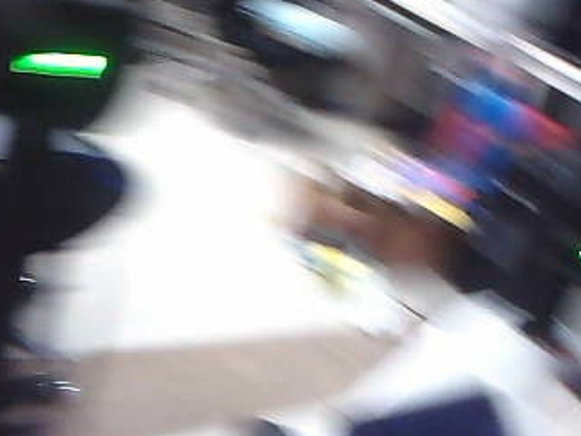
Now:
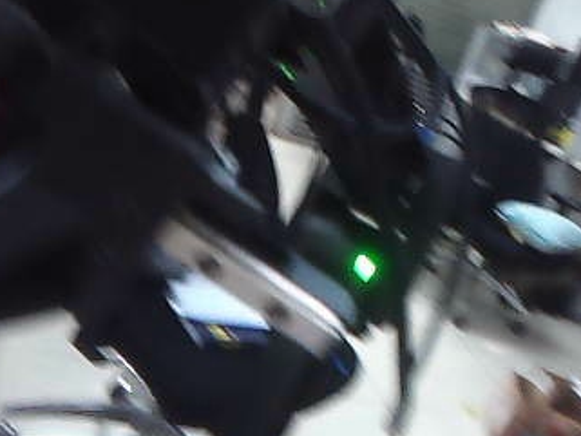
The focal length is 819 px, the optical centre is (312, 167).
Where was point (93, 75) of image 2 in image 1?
out of view
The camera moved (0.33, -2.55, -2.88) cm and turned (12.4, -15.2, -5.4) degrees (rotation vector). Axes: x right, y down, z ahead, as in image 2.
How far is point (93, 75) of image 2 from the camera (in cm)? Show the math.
Same point in image 1: out of view, so can't triangulate
Depth by eye: about 17.2 cm
